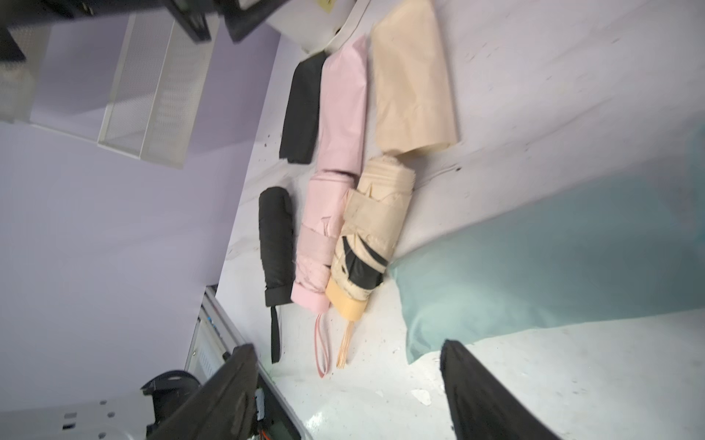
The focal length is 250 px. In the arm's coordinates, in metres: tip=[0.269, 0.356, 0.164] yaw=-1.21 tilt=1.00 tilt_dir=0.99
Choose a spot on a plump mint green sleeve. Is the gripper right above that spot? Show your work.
Plump mint green sleeve: at (535, 273)
Going straight down, the gripper lands at: (473, 326)
Error right in the picture ≈ 0.047 m
Error up in the picture ≈ 0.037 m
Picture right, in the arm's axes = (cos(yaw), sin(yaw)) = (cos(-1.21), sin(-1.21)) = (0.353, -0.936)
Picture up, in the arm's axes = (-sin(yaw), cos(yaw)) = (0.936, 0.353)
Move = error right × picture right + error up × picture up = 0.047 × (0.353, -0.936) + 0.037 × (0.936, 0.353) = (0.051, -0.031) m
Target = tip + move = (0.269, 0.356) + (0.051, -0.031) = (0.320, 0.325) m
Length of the move = √(0.051² + (-0.031)²) = 0.060 m
Lined up (within 0.02 m)? 0.060 ≥ 0.02, so no
